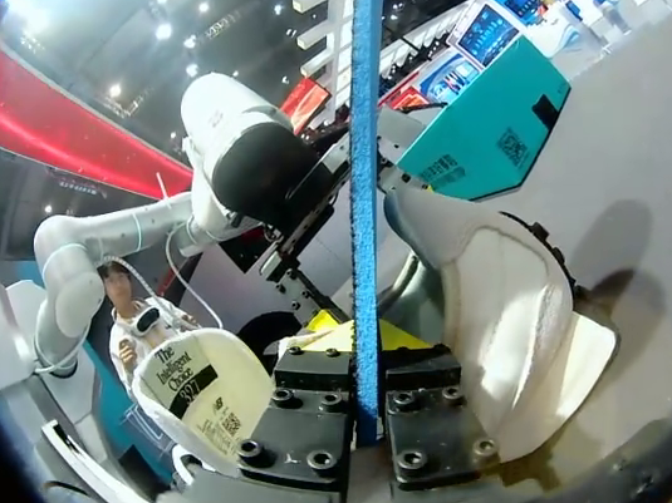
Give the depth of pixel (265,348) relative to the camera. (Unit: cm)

The camera is 255.0 centimeters from pixel (265,348).

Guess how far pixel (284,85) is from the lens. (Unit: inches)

It's about 237.6 inches away.

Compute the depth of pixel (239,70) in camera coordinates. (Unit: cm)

It's roughly 479.5 centimeters from the lens.

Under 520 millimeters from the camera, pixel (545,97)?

Yep

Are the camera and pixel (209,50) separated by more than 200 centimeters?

Yep

